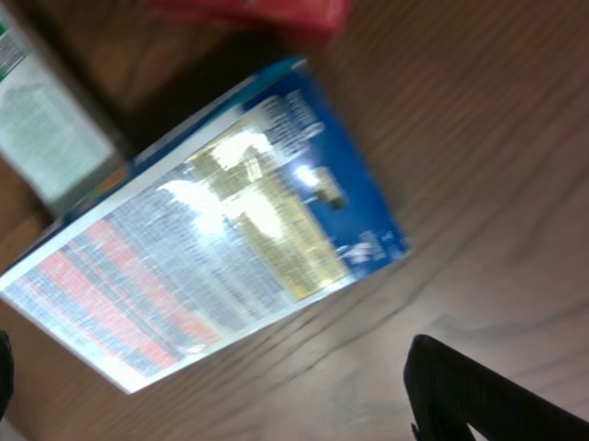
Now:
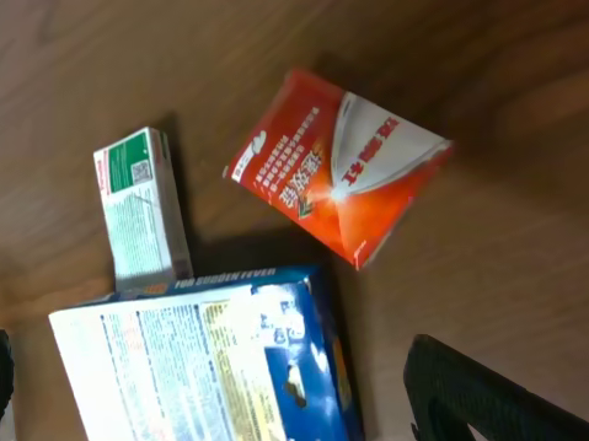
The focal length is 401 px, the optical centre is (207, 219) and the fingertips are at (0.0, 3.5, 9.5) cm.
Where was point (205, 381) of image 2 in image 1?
[227, 243]
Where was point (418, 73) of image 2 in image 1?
out of view
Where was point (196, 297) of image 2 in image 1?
[175, 156]
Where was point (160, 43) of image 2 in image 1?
out of view
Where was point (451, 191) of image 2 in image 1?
out of view
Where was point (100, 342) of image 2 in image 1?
[78, 277]
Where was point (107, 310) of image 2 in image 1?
[68, 236]
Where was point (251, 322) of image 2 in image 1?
[258, 145]
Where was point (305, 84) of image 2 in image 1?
out of view
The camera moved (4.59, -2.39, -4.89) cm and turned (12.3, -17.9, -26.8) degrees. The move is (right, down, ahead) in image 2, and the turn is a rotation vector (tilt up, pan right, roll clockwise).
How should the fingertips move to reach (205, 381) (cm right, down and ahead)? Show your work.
Match in image 1: (227, 243)
Lens distortion: small
Corrected for the turn = (227, 243) rotated by (-12.3, 17.9, 26.8) degrees = (322, 372)
Disparity in x = 322 - 205 = 117 px
Pixels from centre = 322 - 207 = 115 px
Depth = (focal length * move right - pixels from centre * move ahead) / disparity = (401 * 4.59 - 115 * (-4.89)) / 117 = (1840.59 - (-562.35)) / 117 = 2402.94 / 117 = 20.5 cm
Right of the camera = (x - centre x) * depth / focal length = (205 - 207) * 20.5 / 401 = -0.1 cm
Down from the camera = (y - centre y) * depth / focal length = (381 - 219) * 20.5 / 401 = 8.3 cm
Offset = (right, down, depth) - fingertips = (-0.1, 8.3, 20.5) - (0.0, 3.5, 9.5) = (-0.1, 4.8, 11.0) cm
Between the fingers? no
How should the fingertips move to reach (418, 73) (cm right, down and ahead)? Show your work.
Match in image 1: out of view, so can't triangulate
Depth ≈ 20.6 cm
Right of the camera ≈ 11.0 cm
Down from the camera ≈ -7.6 cm
Offset = (right, down, depth) - fingertips = (11.0, -7.6, 20.6) - (0.0, 3.5, 9.5) = (11.0, -11.1, 11.1) cm
Between the fingers? no
